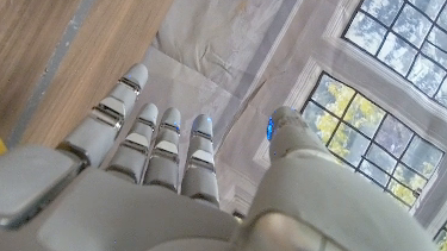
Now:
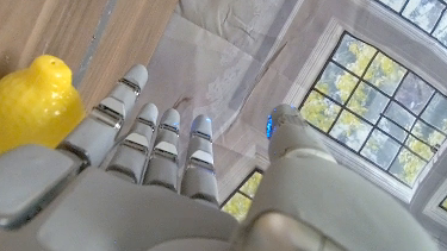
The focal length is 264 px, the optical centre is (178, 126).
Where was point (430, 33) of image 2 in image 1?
[405, 77]
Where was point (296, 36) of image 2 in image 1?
[275, 74]
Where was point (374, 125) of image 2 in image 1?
[356, 168]
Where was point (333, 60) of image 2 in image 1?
[312, 99]
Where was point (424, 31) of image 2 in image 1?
[400, 74]
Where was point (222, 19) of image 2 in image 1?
[200, 55]
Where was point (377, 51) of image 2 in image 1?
[355, 93]
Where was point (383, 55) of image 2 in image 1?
[361, 96]
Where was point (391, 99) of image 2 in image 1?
[372, 141]
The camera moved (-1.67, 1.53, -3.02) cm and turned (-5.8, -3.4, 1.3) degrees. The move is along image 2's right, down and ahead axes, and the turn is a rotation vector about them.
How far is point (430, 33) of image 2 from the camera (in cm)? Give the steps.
Same point in image 1: (405, 77)
Lens distortion: small, but non-square pixels can throw off triangulation
Depth ≈ 46.4 cm
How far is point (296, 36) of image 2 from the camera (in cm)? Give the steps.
Same point in image 1: (275, 74)
Lens distortion: small, but non-square pixels can throw off triangulation
Depth ≈ 47.7 cm
